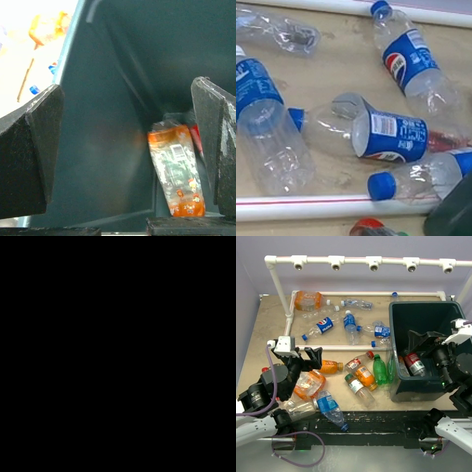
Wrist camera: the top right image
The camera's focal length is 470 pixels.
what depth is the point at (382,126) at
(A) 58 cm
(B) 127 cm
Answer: A
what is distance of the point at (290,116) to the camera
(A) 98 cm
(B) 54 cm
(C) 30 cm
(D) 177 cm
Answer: B
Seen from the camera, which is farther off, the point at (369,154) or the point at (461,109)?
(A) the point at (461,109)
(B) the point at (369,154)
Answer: A
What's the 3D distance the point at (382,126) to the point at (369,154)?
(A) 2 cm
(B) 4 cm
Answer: B
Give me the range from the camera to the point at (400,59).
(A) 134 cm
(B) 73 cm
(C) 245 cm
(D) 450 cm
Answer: B
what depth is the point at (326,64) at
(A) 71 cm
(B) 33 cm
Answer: A
